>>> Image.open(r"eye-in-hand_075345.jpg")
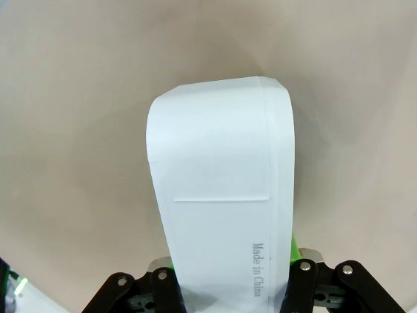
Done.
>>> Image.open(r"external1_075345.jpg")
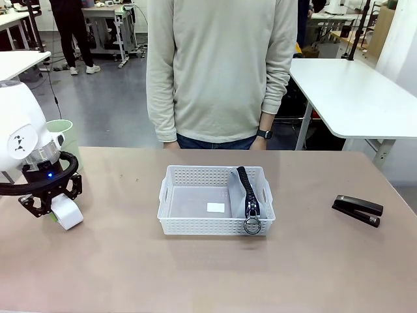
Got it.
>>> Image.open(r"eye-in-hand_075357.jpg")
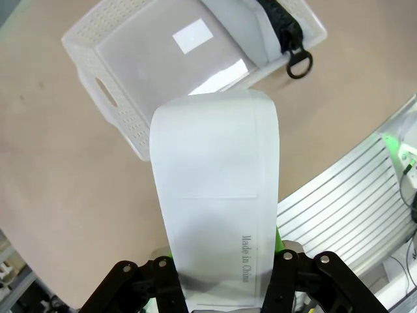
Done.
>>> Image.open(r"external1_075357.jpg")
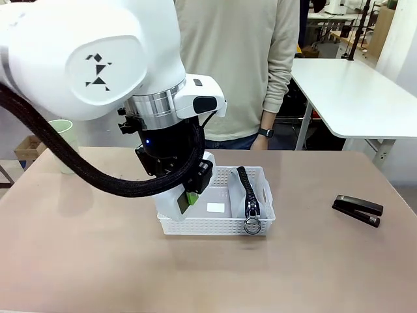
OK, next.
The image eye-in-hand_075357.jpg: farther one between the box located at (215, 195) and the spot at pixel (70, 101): the spot at pixel (70, 101)
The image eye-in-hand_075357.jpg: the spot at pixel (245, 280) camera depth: 102 mm
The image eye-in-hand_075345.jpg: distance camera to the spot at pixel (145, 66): 146 mm
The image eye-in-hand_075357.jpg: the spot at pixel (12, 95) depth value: 343 mm
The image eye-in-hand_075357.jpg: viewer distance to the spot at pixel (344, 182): 525 mm
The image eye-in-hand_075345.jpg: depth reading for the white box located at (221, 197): 86 mm
